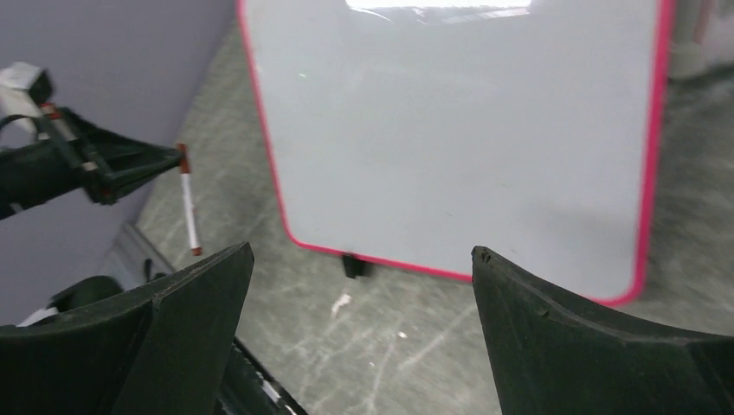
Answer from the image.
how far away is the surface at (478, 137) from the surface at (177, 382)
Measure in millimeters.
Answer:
243 millimeters
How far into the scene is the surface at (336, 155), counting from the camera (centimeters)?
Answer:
36.3 centimeters
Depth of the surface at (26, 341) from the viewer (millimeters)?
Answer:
53 millimeters
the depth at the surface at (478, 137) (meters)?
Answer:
0.278 meters
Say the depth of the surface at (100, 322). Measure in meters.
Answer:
0.070 meters
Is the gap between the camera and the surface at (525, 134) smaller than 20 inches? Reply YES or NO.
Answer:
YES
